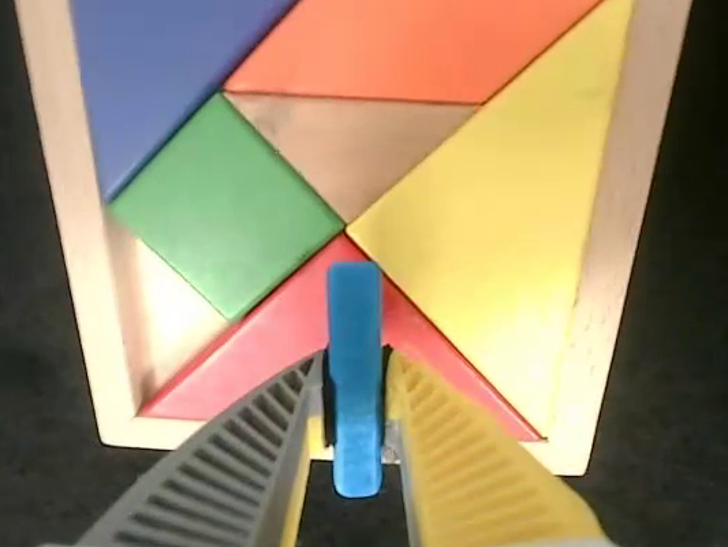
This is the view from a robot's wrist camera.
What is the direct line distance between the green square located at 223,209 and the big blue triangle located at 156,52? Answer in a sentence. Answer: The green square located at 223,209 and the big blue triangle located at 156,52 sit about 1.3 inches from each other.
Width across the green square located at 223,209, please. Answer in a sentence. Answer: Edge to edge, the green square located at 223,209 spans 1.5 inches.
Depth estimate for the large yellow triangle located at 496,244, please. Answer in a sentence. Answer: The camera sees the large yellow triangle located at 496,244 at a depth of 5.2 inches.
